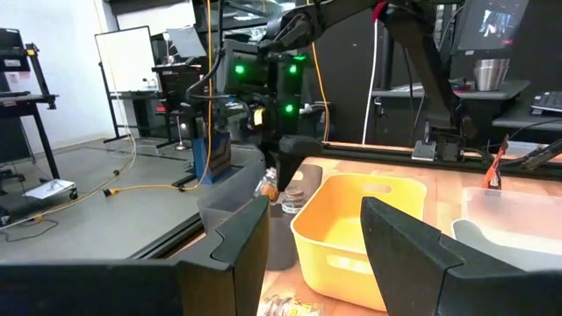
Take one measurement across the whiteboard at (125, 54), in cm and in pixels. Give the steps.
Real size ≈ 74.8 cm
Edges: (121, 30), (131, 90)
Apparent size = √((131 − 121)² + (90 − 30)²) = 61 px
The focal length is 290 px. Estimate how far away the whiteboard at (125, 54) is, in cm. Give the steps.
Depth = focal length × real size / apparent size = 290 × 74.8 / 61 = 355.6 cm
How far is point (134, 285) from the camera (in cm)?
3.5
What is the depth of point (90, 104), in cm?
419.2
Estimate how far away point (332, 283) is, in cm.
30.1
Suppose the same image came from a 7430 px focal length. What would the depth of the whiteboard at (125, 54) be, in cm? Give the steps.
Depth = focal length × real size / apparent size = 7430 × 74.8 / 61 = 9110.9 cm
